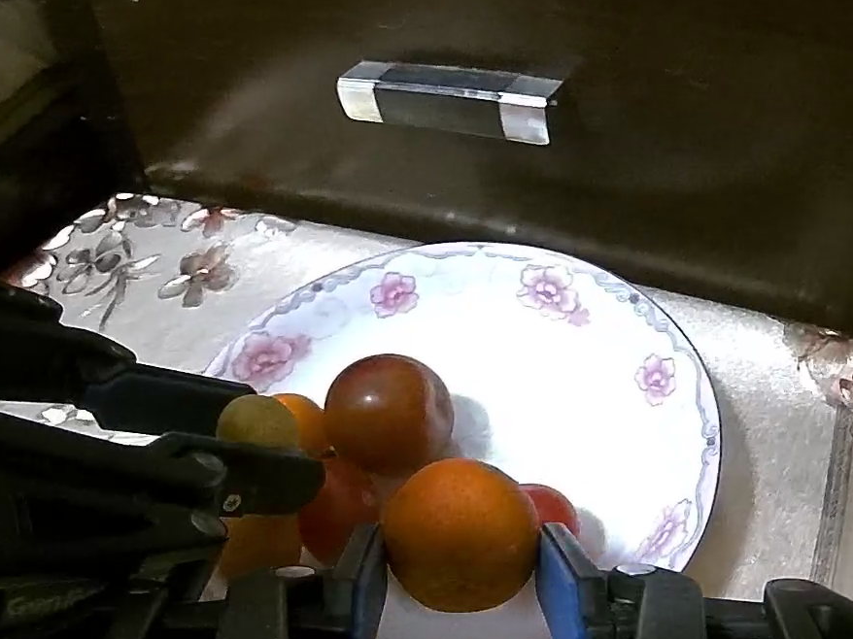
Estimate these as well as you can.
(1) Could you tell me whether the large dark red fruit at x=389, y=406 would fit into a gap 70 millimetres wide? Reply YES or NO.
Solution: YES
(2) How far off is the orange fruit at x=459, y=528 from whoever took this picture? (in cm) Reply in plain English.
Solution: The orange fruit at x=459, y=528 sits 13.1 centimetres from the camera.
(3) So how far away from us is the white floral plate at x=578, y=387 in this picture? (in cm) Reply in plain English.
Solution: In this image, the depth of the white floral plate at x=578, y=387 is roughly 25.6 centimetres.
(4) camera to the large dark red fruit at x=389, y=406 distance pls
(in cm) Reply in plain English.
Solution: The large dark red fruit at x=389, y=406 is at a depth of 22.2 centimetres.
